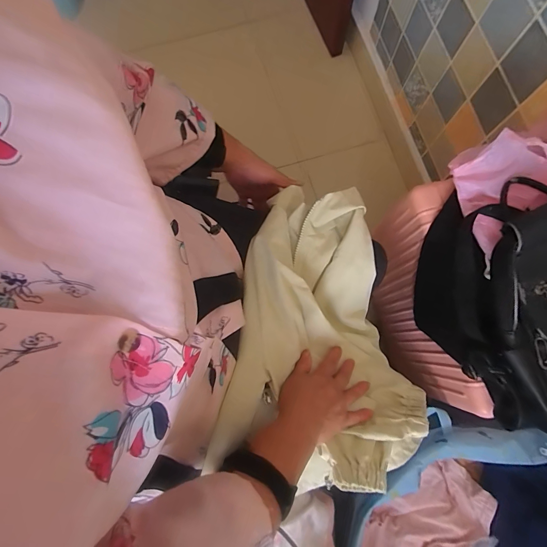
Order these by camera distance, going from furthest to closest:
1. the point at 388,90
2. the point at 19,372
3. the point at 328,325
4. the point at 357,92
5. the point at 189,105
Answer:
the point at 357,92 → the point at 388,90 → the point at 328,325 → the point at 189,105 → the point at 19,372

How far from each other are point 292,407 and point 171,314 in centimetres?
23.7

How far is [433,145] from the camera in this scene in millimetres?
942

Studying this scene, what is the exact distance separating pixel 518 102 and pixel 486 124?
8.6 cm

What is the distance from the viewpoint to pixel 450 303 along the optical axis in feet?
1.836

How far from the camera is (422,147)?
990 mm

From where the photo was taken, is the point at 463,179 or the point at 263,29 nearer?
the point at 463,179

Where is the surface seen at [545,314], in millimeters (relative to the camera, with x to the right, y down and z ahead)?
(378, 56, 465)

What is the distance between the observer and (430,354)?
66.3 centimetres

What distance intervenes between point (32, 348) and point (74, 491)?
0.072m

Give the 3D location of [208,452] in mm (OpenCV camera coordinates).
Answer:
(-71, 197, 369)

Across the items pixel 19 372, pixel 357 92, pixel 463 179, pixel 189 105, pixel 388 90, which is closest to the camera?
pixel 19 372

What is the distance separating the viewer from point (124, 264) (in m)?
0.196

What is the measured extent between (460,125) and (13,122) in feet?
3.069

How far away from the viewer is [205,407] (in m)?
0.348

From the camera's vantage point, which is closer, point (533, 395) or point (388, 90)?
point (533, 395)

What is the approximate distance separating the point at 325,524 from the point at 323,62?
1.437 m

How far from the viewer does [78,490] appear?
161 millimetres

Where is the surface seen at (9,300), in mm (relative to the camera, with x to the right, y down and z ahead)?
(-137, 14, 174)

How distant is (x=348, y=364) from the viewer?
488 mm

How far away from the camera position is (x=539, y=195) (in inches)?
20.02

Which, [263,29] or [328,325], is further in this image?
[263,29]

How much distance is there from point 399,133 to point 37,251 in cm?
114.1
